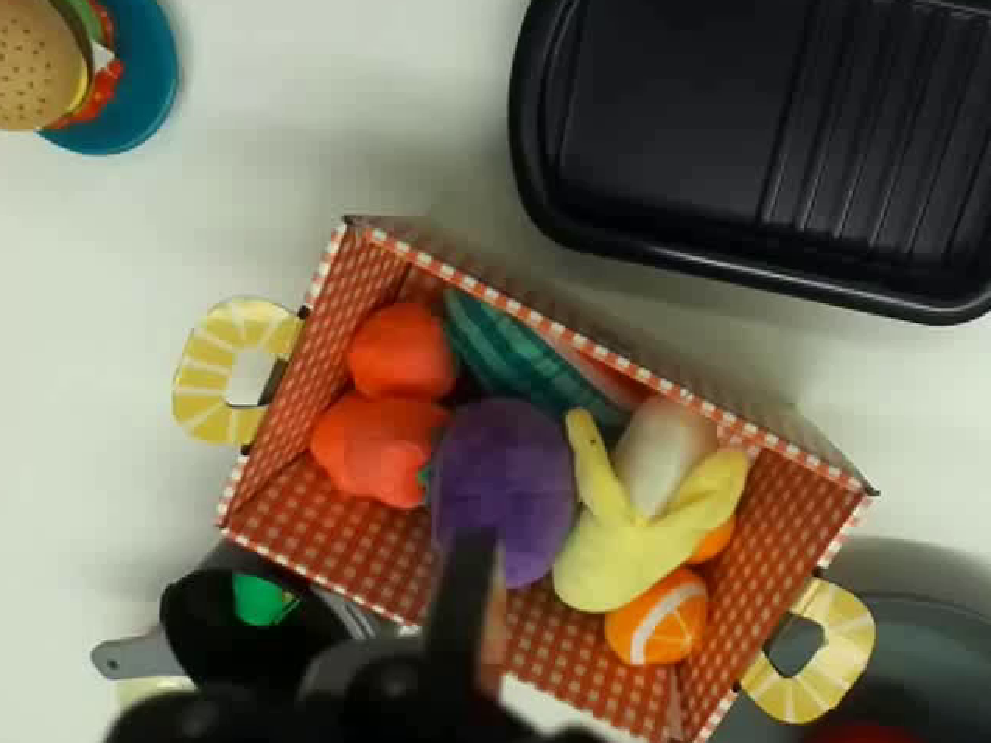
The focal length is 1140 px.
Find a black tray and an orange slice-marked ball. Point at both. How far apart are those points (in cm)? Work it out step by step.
Black tray: at (674, 89), depth ≈ 54.2 cm
Orange slice-marked ball: at (658, 617), depth ≈ 56.7 cm
Difference across the image ≈ 25.6 cm
Depth difference = 56.7 − 54.2 = 2.5 cm
Total distance = √(difference across the image² + depth difference²) = √(25.6² + 2.5²) = 25.7 cm
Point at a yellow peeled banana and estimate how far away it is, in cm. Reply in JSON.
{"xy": [612, 558], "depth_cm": 53.3}
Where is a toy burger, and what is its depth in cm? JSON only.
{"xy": [7, 55], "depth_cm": 50.5}
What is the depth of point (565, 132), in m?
0.555
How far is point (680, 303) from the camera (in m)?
0.584
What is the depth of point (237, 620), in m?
0.665
